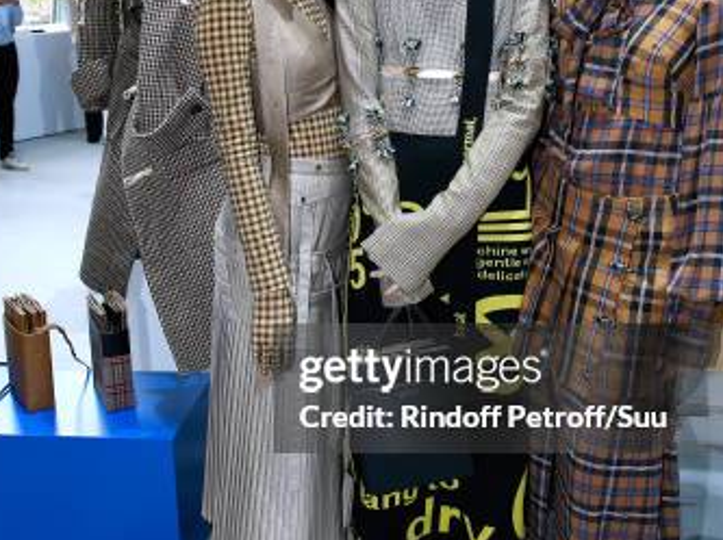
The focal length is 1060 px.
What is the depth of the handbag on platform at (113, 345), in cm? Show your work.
Edge pixels: (105, 295), (115, 414)
Physical size ≈ 31.3 cm
Size in pixels = √((115 - 105)² + (414 - 295)²) = 119 px
Depth = focal length × physical size / size in pixels = 1060 × 31.3 / 119 = 278.8 cm
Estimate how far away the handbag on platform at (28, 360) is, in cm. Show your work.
Edge pixels: (23, 294), (33, 414)
Physical size ≈ 31.8 cm
Size in pixels = √((33 - 23)² + (414 - 294)²) = 120 px
Depth = focal length × physical size / size in pixels = 1060 × 31.8 / 120 = 280.9 cm
